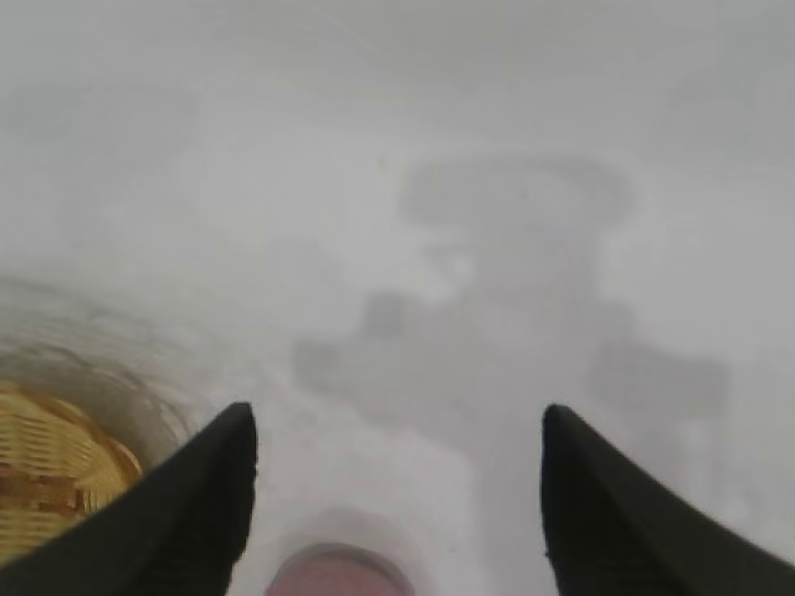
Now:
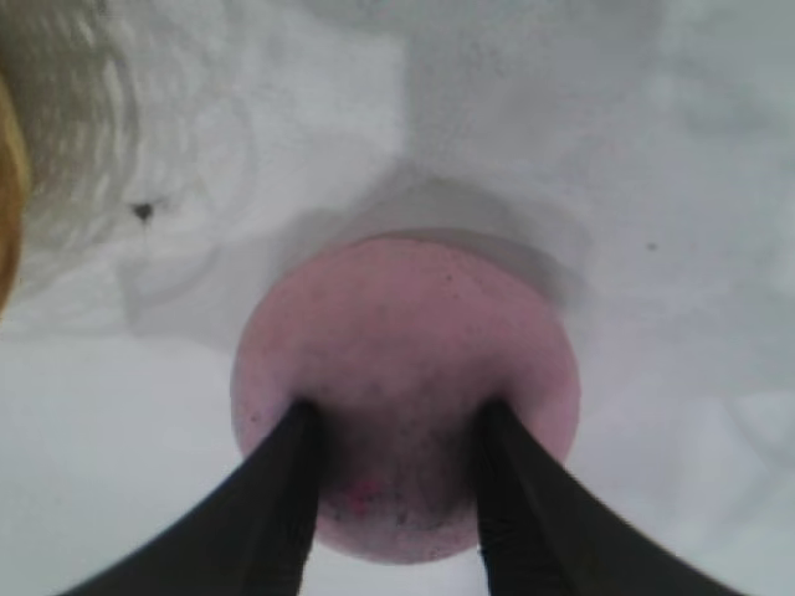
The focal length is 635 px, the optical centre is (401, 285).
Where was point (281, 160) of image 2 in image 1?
[273, 516]
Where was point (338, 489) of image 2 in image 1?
out of view
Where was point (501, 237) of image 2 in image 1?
[385, 551]
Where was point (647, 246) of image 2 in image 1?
[458, 552]
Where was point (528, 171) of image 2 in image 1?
[394, 516]
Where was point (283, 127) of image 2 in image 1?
[275, 499]
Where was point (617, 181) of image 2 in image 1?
[437, 519]
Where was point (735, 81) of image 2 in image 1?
[478, 469]
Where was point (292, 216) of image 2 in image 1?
[279, 546]
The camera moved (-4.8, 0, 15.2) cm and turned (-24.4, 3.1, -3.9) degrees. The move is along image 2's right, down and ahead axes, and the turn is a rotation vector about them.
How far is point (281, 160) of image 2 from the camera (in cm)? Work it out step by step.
Same point in image 1: (273, 516)
Lens distortion: small
Corrected for the turn = (273, 516) rotated by (24.4, -3.1, 3.9) degrees = (239, 227)
Shift in y = 227 - 160 = 67 px
Pixels from centre = 227 - 285 = -58 px
Depth = (focal length × move down - pixels from centre × move ahead) / shift = (635 × 0 - (-58) × 15.2) / 67 = (0 - (-881.6)) / 67 = 881.6 / 67 = 13.2 cm
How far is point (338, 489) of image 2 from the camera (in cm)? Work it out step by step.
Same point in image 1: out of view, so can't triangulate
Depth by eye ≈ 12.1 cm
